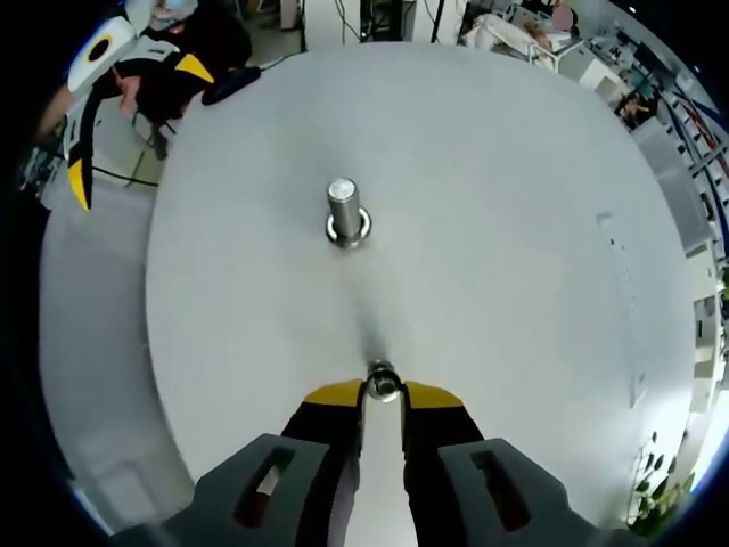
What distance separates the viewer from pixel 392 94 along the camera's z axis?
0.243 metres

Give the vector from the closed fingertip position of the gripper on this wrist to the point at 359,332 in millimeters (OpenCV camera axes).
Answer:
(-14, -22, 51)

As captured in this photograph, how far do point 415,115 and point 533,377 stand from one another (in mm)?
300

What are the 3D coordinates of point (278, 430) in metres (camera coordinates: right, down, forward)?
(-0.076, 0.122, 0.156)

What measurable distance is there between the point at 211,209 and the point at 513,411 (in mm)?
345

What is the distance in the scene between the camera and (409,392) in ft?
0.304

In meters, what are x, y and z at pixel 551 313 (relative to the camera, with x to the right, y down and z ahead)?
(0.169, 0.033, 0.181)

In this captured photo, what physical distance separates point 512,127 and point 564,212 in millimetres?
135

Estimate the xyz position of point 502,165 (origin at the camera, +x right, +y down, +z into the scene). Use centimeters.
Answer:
(14.3, -12.4, 21.8)

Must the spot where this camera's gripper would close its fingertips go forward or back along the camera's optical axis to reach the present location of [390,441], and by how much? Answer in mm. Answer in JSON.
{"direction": "forward", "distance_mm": 31}

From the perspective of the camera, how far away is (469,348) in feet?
0.572

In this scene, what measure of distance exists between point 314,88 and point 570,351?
0.435 m

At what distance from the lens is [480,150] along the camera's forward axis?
222 millimetres

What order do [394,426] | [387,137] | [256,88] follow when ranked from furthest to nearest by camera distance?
[256,88] > [387,137] > [394,426]

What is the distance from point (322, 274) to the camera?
18.6cm

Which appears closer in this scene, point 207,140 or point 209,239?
point 209,239

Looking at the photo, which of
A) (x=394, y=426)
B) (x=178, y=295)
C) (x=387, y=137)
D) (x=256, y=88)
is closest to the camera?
(x=394, y=426)

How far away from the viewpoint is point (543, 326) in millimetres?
178

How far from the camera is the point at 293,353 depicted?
0.171 meters

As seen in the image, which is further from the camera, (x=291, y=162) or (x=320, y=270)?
(x=291, y=162)

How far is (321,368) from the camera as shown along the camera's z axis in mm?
169

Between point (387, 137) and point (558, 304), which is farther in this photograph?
point (387, 137)

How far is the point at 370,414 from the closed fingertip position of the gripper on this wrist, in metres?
0.054

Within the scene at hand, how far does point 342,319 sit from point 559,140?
0.399m

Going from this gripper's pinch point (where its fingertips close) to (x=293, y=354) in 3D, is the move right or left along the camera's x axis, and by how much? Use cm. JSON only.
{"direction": "left", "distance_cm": 6.4}

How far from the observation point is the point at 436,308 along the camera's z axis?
0.181 meters

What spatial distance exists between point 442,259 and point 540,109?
14.24 inches
